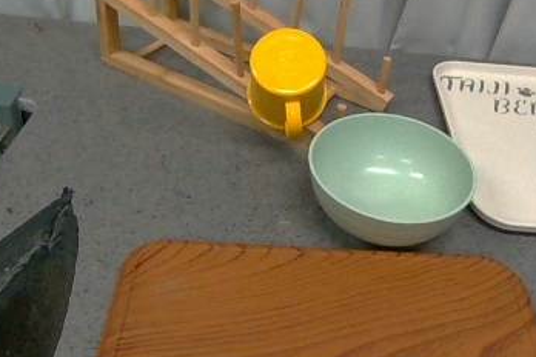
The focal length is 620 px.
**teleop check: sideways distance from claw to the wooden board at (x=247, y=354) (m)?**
left: 0.026

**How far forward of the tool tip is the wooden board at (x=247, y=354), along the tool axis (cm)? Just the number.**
18.6

